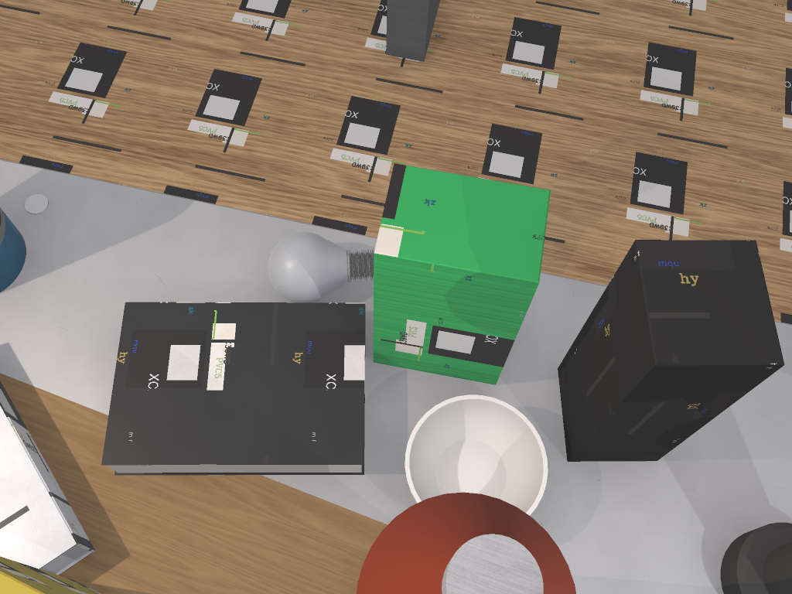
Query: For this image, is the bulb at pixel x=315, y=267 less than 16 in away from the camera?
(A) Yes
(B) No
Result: (B) No
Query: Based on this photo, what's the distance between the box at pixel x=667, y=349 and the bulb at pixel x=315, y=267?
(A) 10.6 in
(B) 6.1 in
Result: (A) 10.6 in
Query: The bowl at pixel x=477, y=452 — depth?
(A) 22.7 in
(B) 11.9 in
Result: (A) 22.7 in
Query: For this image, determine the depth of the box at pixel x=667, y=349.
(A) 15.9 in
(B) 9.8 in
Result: (A) 15.9 in
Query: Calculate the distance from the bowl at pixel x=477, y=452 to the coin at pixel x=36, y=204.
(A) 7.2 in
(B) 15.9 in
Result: (B) 15.9 in
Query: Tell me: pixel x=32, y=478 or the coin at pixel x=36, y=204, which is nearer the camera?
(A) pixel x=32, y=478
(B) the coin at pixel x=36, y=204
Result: (A) pixel x=32, y=478
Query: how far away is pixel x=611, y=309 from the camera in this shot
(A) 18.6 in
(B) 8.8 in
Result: (A) 18.6 in
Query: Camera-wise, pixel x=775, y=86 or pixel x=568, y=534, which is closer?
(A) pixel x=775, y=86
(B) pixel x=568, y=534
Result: (B) pixel x=568, y=534
